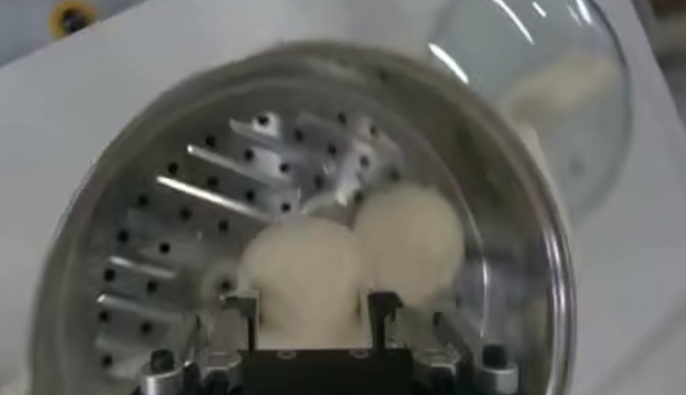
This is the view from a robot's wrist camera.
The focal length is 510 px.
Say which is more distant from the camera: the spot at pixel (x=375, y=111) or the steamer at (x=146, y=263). the spot at pixel (x=375, y=111)
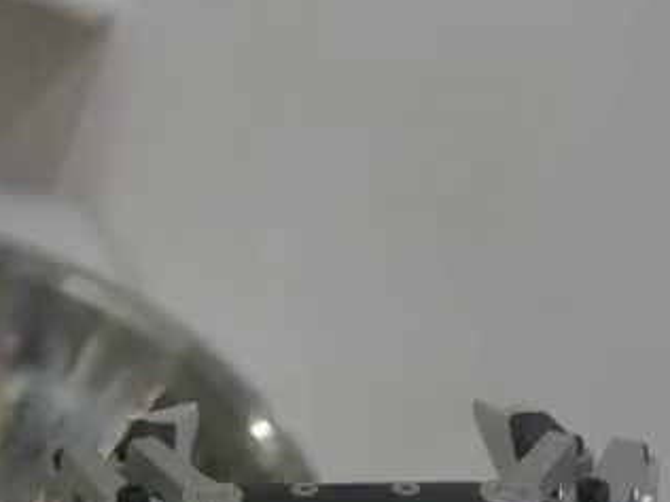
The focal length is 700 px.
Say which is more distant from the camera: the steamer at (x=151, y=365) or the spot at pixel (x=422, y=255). the spot at pixel (x=422, y=255)
